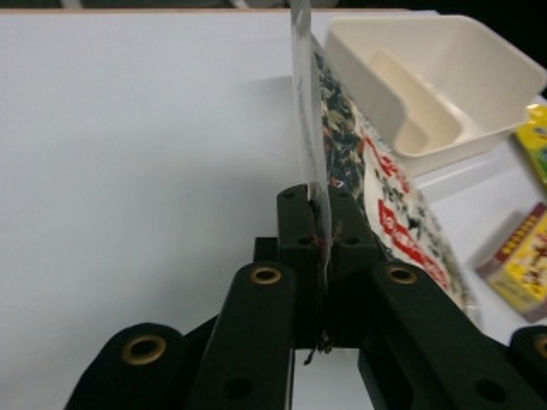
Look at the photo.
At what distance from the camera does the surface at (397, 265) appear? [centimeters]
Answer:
About 7.6 cm from the camera.
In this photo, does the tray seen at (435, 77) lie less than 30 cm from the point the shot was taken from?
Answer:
no
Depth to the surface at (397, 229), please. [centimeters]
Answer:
Close to 14.6 cm.
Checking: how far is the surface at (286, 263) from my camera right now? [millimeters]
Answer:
81 mm, roughly.
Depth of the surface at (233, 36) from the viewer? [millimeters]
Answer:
The surface at (233, 36) sits about 447 mm away.
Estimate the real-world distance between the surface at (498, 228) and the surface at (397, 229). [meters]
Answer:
Roughly 0.273 m in a straight line.
